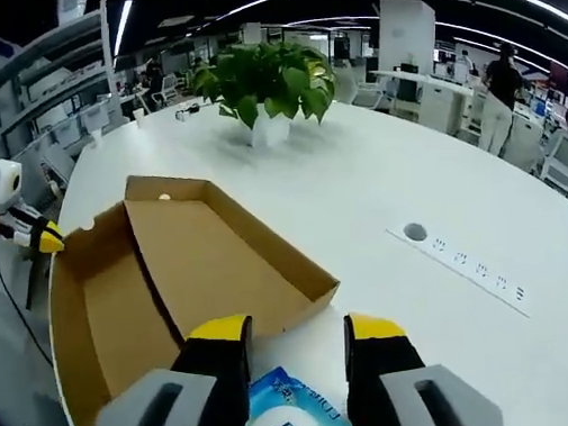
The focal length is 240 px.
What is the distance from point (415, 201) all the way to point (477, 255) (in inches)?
6.19

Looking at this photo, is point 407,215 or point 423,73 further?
point 423,73

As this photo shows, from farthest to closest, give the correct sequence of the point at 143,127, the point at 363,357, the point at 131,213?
the point at 143,127 > the point at 131,213 > the point at 363,357

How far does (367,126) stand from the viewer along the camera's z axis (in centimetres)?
71.6

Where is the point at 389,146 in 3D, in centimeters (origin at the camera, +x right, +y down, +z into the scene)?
(28.5, -18.1, 58.1)

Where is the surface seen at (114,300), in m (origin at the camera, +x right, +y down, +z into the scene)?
(-0.253, 0.128, 0.267)

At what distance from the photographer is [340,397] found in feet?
0.567

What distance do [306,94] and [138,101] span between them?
5367 mm

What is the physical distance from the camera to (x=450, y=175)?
456 millimetres

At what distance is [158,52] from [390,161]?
681.4 centimetres

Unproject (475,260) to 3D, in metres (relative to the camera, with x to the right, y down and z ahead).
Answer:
(0.290, 0.073, 0.270)

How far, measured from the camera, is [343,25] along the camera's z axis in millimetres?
4398

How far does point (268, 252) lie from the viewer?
302mm

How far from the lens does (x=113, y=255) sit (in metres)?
0.321

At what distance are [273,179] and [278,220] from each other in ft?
0.434

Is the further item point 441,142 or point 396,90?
point 396,90

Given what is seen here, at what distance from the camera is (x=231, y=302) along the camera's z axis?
0.685 ft

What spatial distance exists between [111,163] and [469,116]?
310.8 cm

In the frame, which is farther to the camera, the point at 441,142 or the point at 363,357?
the point at 441,142

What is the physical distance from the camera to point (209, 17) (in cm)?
440.1

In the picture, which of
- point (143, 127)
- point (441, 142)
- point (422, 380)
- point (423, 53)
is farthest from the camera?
point (423, 53)

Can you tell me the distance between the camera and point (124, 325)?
23.8 centimetres

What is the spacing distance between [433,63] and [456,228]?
546.7cm
